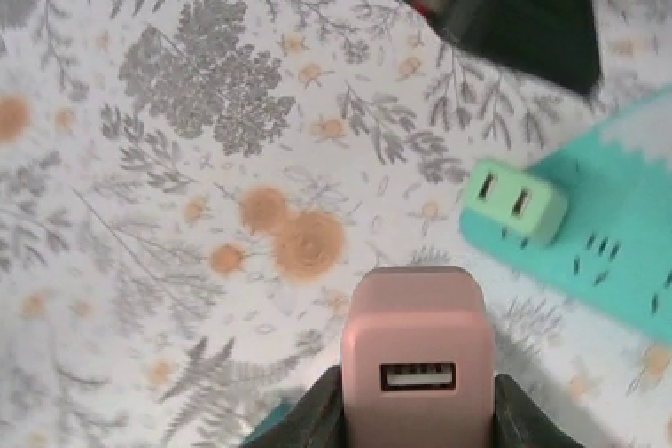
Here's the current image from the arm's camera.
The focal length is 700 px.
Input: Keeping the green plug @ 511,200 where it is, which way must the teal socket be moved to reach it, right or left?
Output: left
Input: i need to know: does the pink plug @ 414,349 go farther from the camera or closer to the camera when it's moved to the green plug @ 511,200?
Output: farther
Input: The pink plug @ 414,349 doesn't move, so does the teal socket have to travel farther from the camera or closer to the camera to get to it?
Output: closer
